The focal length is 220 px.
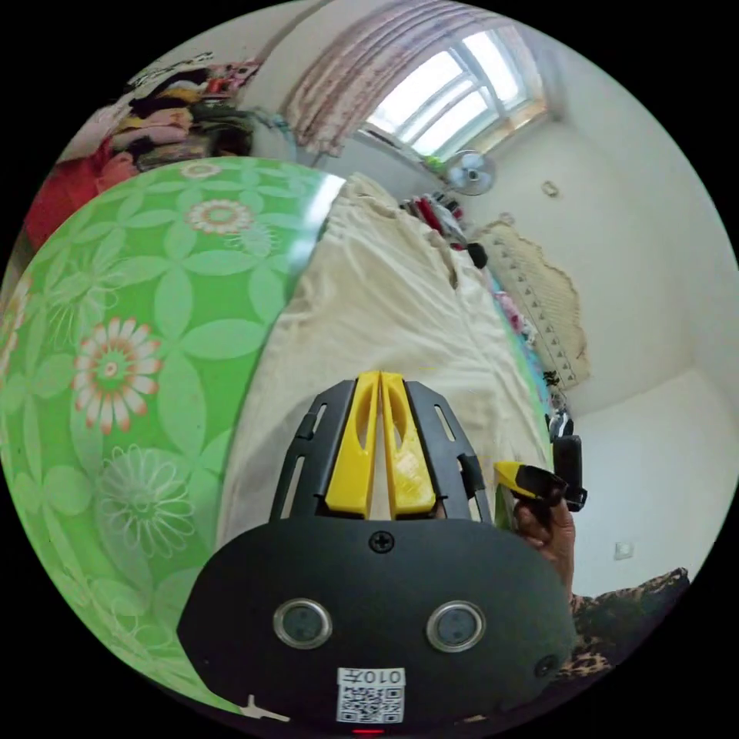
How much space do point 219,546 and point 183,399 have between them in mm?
102

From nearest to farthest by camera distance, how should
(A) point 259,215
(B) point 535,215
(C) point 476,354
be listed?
(A) point 259,215, (C) point 476,354, (B) point 535,215

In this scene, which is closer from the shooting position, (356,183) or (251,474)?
(251,474)

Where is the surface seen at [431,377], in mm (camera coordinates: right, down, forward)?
(71, 1, 254)

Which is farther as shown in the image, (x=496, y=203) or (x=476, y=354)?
(x=496, y=203)

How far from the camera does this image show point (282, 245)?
0.215 meters

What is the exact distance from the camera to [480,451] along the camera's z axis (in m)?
0.254

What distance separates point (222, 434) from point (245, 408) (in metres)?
0.025

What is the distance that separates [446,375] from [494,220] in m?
3.281

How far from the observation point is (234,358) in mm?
148

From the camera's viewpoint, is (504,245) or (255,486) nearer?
(255,486)

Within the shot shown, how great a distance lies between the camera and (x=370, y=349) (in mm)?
223

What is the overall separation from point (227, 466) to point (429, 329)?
27.8 cm

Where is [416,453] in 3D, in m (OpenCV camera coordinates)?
(0.017, 0.029, 0.077)

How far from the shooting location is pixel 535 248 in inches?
78.59

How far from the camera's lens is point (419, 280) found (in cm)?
32.7

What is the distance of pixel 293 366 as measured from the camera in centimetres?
17.2

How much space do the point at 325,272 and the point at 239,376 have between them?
0.483ft

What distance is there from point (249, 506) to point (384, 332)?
20.9 cm

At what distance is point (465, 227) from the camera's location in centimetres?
249.4

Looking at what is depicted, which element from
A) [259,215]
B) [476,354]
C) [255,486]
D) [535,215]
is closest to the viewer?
[255,486]

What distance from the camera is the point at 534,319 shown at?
238.3 centimetres

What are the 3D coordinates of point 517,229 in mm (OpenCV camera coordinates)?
(1925, -1954, 2056)
